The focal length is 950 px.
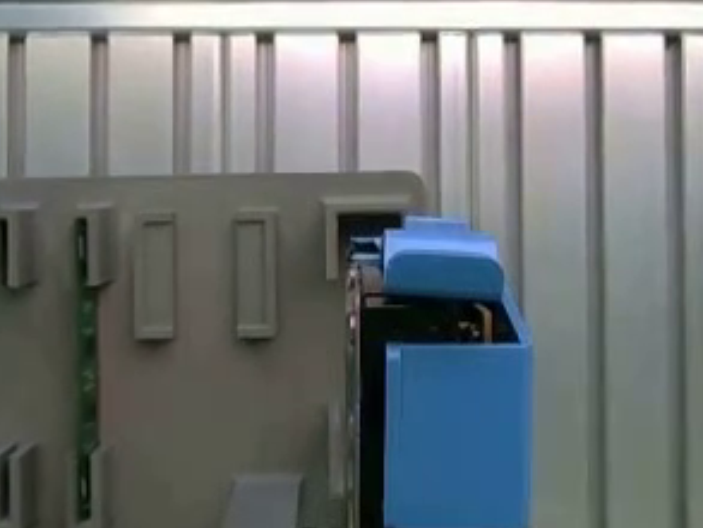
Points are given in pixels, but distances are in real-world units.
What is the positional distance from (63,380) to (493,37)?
26.1cm

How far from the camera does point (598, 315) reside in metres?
0.464

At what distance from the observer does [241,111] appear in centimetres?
45.1

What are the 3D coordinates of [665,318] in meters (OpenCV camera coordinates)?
(0.153, 0.026, 0.464)

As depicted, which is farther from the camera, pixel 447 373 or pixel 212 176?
pixel 212 176

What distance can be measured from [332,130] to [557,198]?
11.4 centimetres

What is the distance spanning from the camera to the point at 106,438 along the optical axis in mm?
453

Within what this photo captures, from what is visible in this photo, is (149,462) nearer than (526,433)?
No

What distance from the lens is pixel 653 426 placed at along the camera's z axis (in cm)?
46.7

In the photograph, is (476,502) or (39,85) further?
(39,85)

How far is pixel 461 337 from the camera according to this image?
13.2 cm

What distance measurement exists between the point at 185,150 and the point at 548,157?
17.5cm

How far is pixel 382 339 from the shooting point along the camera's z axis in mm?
131

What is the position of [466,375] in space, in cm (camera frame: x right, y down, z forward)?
(1.5, 1.4, 12.2)

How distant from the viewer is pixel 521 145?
0.457m

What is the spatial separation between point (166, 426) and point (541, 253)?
0.195 metres

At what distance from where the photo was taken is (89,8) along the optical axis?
0.446m

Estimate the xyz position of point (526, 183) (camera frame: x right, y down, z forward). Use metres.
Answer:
(0.085, -0.039, 0.458)

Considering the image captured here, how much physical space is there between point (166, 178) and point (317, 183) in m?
0.071

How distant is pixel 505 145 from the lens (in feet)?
1.505

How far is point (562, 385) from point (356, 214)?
5.16 inches
